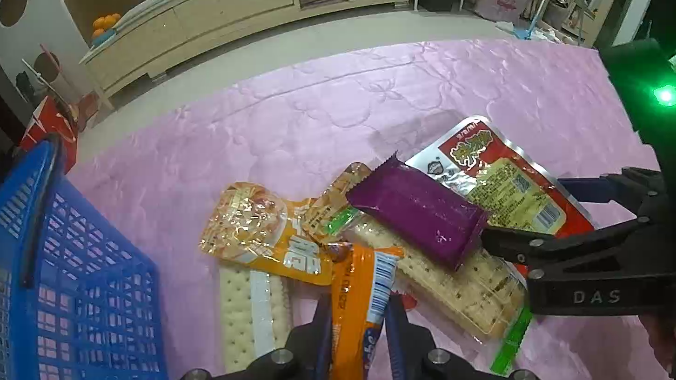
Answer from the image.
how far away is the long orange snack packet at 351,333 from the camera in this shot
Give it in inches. Depth: 3.9 in.
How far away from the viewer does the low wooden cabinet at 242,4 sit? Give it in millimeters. Roughly 911 mm from the viewpoint.
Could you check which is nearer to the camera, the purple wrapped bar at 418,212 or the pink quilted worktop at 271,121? Should be the purple wrapped bar.
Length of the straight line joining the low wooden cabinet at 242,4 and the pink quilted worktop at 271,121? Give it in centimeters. 120.9 cm
